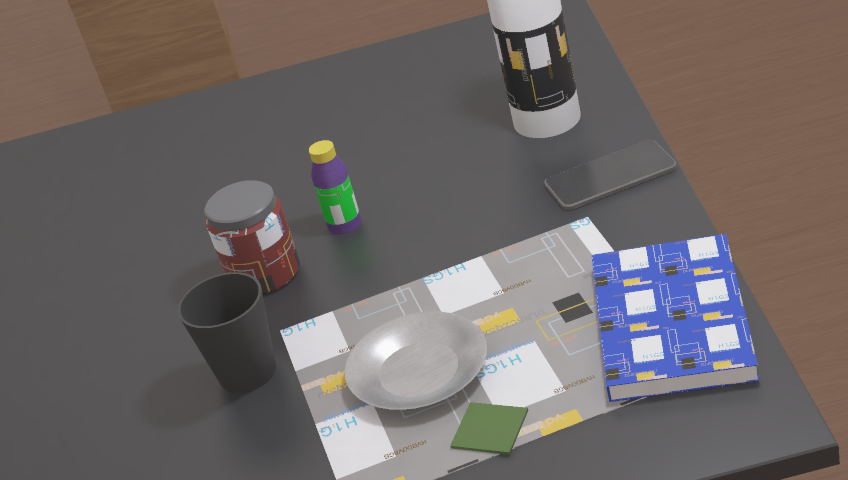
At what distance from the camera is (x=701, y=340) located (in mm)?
1415

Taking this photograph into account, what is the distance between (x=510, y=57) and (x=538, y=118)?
0.09 m

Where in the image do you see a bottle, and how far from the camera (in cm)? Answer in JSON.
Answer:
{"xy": [333, 189], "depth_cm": 170.4}

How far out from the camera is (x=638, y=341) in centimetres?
143.4

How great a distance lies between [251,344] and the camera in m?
1.50

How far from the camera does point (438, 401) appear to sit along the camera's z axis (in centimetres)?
143.2

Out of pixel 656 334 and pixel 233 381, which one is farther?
pixel 233 381

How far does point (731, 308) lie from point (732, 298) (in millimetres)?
16

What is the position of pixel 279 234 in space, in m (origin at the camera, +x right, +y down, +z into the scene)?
(-0.167, -0.006, 1.648)

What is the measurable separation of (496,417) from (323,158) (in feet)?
1.41

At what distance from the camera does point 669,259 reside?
152.8cm

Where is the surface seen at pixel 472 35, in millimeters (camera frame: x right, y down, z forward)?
(71, -299, 2080)

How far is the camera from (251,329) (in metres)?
1.49

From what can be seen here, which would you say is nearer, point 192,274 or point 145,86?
point 192,274

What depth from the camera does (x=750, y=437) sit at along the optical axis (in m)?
1.33

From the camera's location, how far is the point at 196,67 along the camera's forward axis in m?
3.66

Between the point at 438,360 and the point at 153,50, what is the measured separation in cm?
230.5

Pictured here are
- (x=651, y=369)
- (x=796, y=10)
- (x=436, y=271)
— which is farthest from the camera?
(x=796, y=10)

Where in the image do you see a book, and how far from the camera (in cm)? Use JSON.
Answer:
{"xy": [672, 319], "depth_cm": 145.0}
